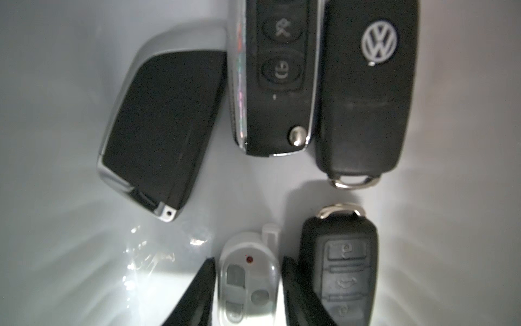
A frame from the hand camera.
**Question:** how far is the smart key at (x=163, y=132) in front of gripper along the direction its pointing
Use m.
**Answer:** 0.009 m

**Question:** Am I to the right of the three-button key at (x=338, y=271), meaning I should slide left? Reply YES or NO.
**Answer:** NO

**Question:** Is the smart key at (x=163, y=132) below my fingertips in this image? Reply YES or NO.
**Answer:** NO

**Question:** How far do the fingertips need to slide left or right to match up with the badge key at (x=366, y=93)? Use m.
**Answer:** Right 0.041 m

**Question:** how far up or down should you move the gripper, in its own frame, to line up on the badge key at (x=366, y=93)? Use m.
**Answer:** Up 0.080 m

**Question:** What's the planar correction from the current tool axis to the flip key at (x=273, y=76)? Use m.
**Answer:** Right 0.008 m, up 0.085 m

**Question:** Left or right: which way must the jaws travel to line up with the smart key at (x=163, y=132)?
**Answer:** Left

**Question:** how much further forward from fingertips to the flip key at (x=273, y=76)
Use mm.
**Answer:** 10 mm

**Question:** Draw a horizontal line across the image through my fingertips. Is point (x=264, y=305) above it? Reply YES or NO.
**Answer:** NO

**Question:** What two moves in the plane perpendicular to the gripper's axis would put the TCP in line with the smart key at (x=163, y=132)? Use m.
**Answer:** Left 0.036 m, up 0.065 m

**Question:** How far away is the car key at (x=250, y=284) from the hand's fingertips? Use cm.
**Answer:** 1.6 cm

